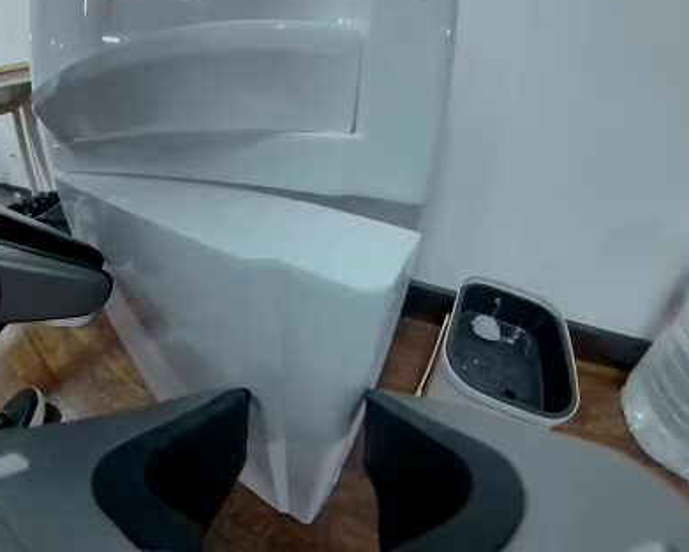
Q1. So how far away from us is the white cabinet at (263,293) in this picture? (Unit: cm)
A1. 7.5 centimeters

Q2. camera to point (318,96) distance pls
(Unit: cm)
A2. 7.3 centimeters

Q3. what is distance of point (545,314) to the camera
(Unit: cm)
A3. 35.1 centimeters

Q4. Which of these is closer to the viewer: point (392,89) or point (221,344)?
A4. point (392,89)

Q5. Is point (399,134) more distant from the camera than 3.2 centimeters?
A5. yep

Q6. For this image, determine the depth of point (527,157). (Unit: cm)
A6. 33.9 centimeters

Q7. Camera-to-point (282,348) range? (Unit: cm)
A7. 8.2 centimeters

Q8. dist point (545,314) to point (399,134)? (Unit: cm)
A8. 40.5 centimeters

